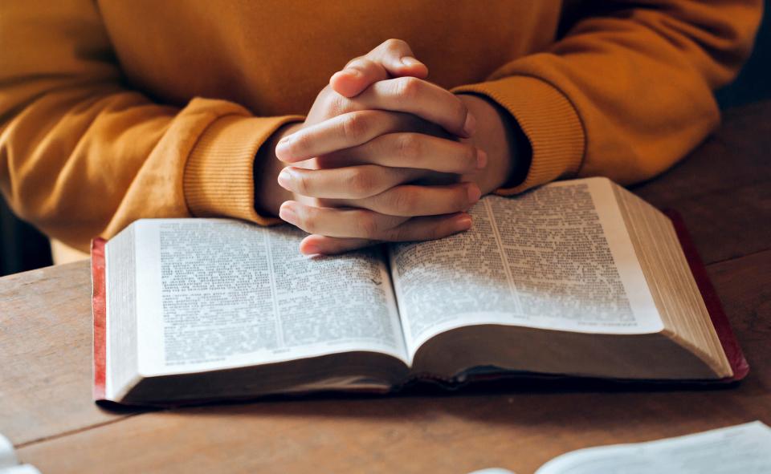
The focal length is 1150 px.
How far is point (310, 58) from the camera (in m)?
0.633
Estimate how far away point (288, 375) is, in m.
0.480
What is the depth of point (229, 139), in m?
0.580
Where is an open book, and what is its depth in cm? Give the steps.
Pixel: (405, 303)
Edges: (97, 318), (719, 308)
Apparent size = sqrt((719 - 97)^2 + (318 - 308)^2) = 622 px
Real size: about 26.9 cm
Depth = focal length * real size / apparent size = 1150 * 26.9 / 622 = 49.7 cm
